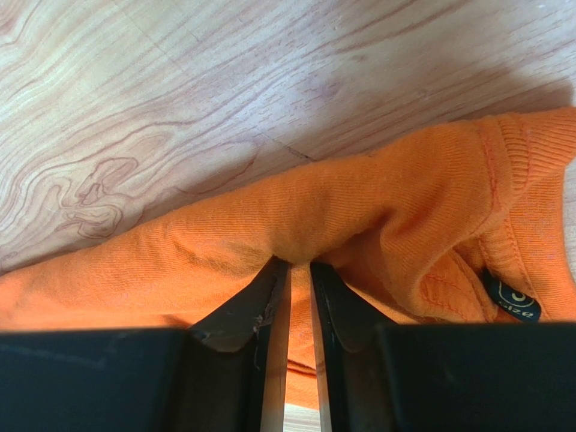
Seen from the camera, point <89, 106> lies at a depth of 13.1 cm.
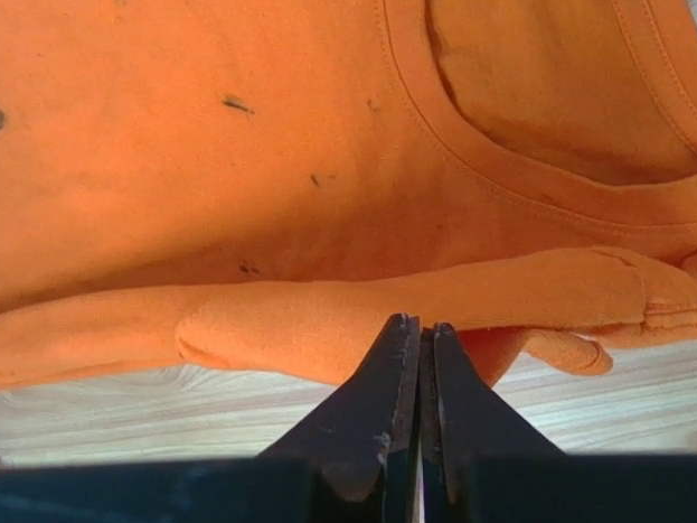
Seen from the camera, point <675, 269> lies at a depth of 24.4 cm.
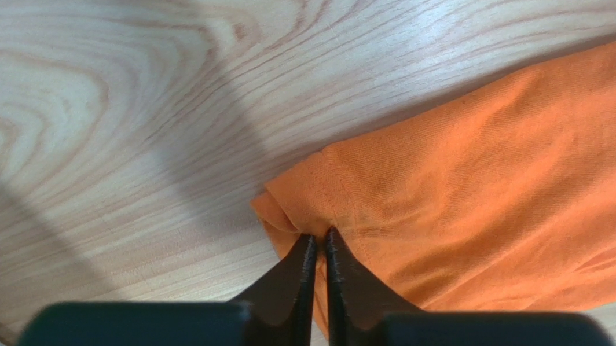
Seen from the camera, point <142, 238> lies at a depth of 14.6 cm.
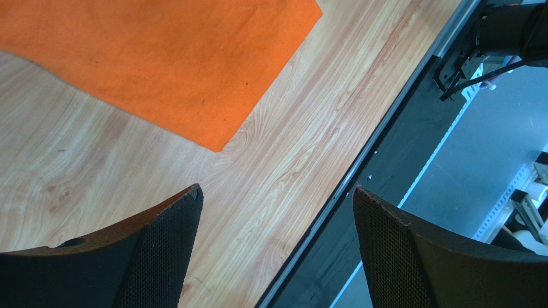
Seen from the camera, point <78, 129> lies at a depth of 22.0 cm.
